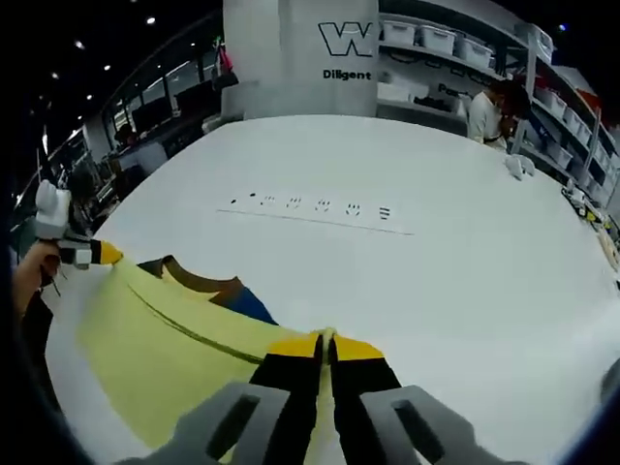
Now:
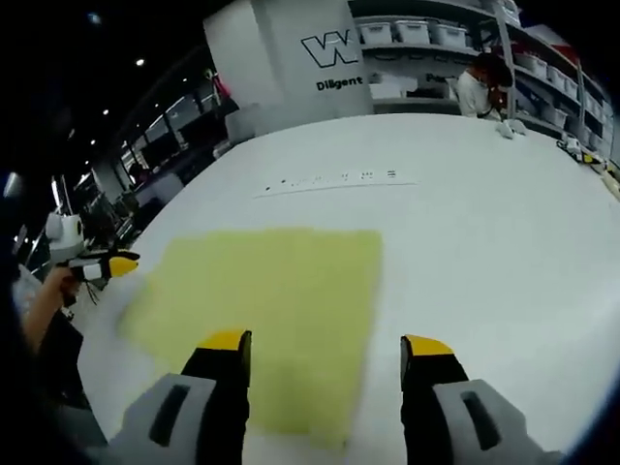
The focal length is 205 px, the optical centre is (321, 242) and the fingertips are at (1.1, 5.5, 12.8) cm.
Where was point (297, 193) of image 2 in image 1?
[266, 217]
